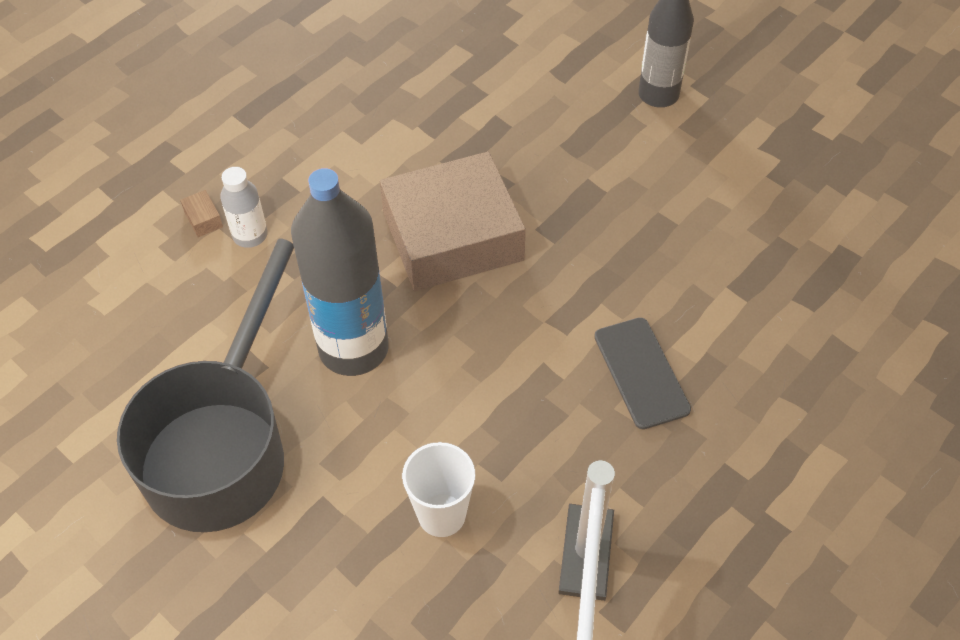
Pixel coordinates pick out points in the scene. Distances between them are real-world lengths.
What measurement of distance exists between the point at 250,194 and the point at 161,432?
317mm

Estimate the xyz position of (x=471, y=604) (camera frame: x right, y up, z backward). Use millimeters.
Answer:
(-9, -306, -1225)

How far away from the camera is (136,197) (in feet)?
5.08

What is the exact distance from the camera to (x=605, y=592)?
1.22 m

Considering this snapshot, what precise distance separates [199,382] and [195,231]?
0.27 m

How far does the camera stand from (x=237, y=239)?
4.888 ft

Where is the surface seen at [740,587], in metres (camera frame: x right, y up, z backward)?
(0.283, -0.290, -1.234)

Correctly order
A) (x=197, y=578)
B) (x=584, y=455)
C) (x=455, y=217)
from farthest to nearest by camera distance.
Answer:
(x=455, y=217) → (x=584, y=455) → (x=197, y=578)

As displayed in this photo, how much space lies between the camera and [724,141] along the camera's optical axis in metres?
1.60

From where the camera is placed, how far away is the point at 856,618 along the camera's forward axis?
1.21 metres

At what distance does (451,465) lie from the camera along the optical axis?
124.5 cm

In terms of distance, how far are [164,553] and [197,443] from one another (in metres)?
0.14

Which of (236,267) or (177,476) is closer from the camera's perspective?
(177,476)

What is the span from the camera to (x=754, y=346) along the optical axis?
4.619 ft

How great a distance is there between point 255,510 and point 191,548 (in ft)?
0.26

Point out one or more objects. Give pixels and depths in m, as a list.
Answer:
- pot [208, 430]: 1.342 m
- box [452, 220]: 1.437 m

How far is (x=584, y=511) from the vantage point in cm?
114.9
